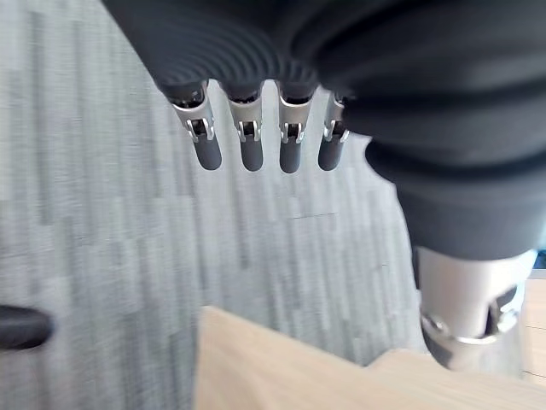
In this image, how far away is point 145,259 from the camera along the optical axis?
57.9cm

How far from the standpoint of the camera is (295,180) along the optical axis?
2.940ft

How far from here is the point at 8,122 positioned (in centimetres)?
46.5

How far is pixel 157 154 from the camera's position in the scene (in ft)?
2.031

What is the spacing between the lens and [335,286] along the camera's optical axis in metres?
0.967

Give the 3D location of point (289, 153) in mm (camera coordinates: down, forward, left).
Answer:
(-38, 165, -6)

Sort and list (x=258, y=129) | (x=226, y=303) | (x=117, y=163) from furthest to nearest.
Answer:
(x=226, y=303), (x=117, y=163), (x=258, y=129)

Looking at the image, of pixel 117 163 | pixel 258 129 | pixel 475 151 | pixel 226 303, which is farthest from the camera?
pixel 226 303

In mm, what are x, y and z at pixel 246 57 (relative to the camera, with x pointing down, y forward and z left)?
(-38, 64, 8)

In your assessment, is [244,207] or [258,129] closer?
[258,129]

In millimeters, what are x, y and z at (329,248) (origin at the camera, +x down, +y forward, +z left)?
(134, 971, -183)

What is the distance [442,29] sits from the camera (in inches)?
1.43

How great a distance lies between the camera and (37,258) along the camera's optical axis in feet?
1.542

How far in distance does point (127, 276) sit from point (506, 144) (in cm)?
64.6

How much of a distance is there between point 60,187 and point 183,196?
0.235m

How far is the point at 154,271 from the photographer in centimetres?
58.8

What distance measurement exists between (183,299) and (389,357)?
0.804m

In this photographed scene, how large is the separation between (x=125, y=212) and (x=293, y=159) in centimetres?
52.5

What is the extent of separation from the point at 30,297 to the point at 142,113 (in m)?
0.429

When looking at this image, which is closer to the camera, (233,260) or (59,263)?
(59,263)

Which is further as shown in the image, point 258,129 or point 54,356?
point 54,356

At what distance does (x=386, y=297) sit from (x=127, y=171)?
1.119m

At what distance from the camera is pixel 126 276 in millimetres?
553
